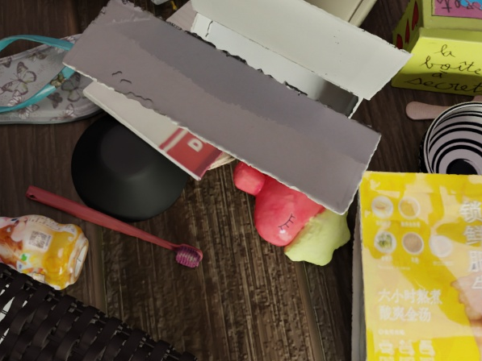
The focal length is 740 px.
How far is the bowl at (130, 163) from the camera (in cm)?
75.4
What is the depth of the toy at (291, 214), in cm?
74.3
